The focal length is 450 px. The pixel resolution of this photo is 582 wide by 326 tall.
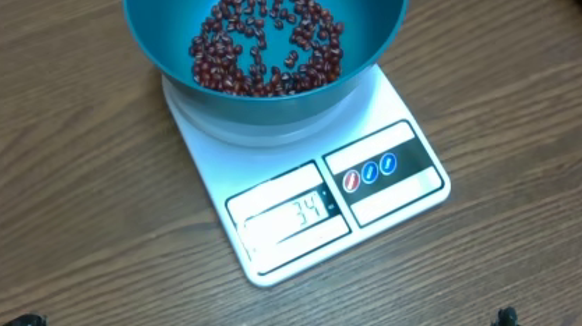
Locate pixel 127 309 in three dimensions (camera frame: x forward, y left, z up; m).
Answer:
(0.288, 0.107, -0.096)

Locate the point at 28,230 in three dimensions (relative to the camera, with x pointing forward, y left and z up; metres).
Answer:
(0.309, 0.184, -0.048)

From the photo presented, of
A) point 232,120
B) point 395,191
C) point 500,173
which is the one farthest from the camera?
point 500,173

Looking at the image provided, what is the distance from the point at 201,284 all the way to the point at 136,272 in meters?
0.05

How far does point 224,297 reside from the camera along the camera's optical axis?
292 millimetres

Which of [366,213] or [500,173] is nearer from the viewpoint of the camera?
[366,213]

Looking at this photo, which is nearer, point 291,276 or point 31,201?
point 291,276

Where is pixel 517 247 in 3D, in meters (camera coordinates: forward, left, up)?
(0.309, -0.153, -0.057)

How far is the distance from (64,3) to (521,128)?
0.39m

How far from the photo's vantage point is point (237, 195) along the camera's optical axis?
299 millimetres

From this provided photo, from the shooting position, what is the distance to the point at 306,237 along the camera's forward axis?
0.29m

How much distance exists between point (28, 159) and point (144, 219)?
0.342 ft

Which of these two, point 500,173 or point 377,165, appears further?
point 500,173

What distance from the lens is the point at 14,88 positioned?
0.36 m

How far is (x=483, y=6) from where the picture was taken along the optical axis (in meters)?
0.40

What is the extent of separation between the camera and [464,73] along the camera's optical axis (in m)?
0.37

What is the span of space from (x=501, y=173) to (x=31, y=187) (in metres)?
0.34

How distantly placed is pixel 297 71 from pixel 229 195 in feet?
0.32

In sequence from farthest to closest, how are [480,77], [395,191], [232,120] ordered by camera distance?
[480,77] → [395,191] → [232,120]

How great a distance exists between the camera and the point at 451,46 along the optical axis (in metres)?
0.38

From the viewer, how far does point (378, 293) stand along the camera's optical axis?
0.969ft

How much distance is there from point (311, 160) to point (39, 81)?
0.23 meters

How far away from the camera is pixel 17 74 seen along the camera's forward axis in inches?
14.26
